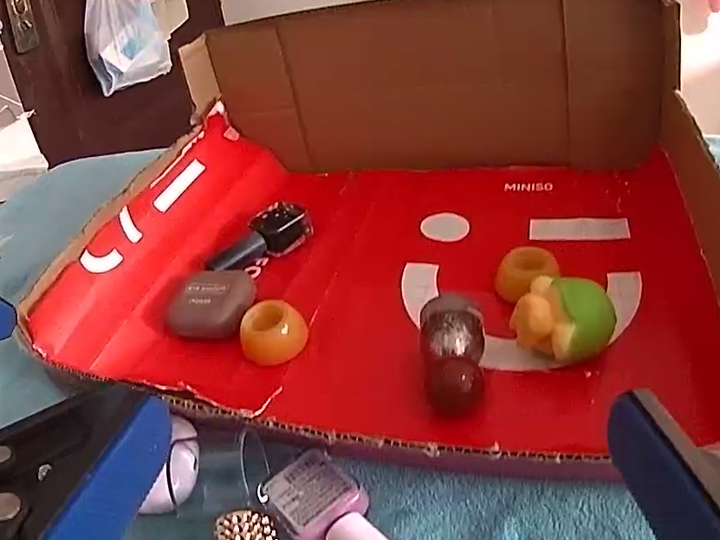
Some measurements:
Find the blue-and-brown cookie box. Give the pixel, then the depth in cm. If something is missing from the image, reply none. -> none
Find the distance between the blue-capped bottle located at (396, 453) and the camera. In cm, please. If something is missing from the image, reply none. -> none
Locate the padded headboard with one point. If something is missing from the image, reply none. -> none
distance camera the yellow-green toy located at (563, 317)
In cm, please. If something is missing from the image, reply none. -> 22.3 cm.
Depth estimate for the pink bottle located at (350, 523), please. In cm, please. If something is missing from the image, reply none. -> 17.9 cm.
